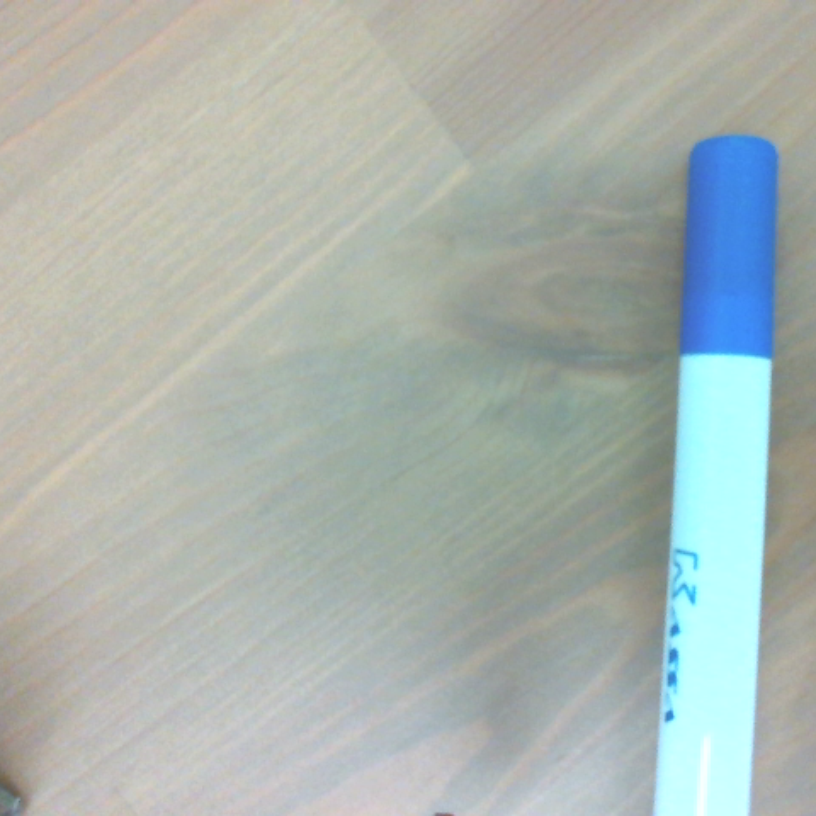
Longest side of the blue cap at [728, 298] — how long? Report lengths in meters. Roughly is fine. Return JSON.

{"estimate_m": 0.04}

